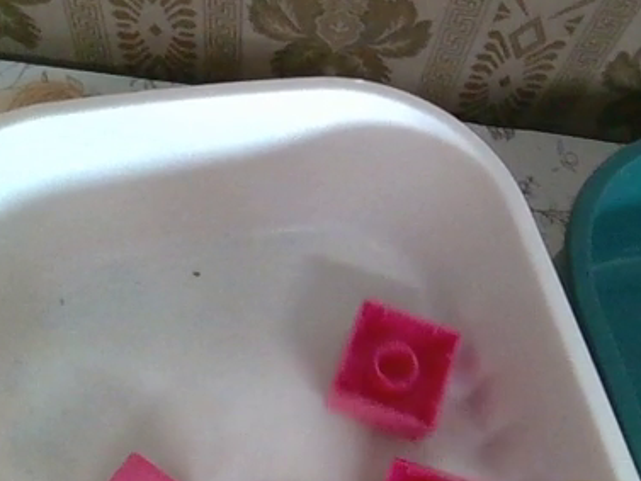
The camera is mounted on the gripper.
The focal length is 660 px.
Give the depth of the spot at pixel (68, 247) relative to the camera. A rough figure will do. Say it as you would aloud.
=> twenty centimetres
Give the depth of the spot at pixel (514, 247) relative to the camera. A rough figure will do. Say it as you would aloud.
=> seventeen centimetres
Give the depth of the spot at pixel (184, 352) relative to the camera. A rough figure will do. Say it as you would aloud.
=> twenty-one centimetres
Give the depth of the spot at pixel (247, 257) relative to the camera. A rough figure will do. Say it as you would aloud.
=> twenty-two centimetres
